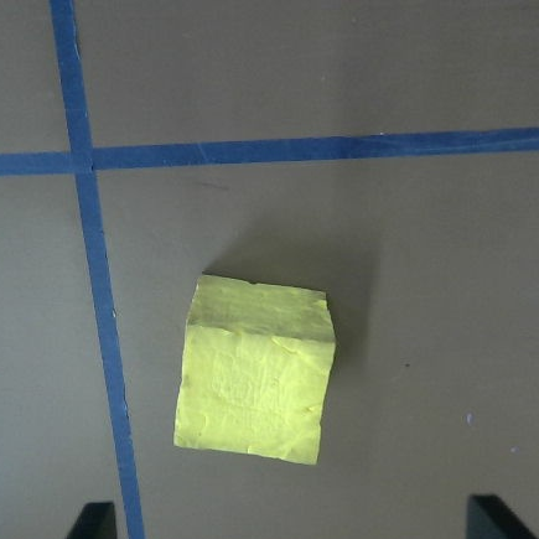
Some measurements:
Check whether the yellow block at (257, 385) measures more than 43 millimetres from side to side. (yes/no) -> Yes
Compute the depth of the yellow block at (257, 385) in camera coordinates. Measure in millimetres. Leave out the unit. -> 234
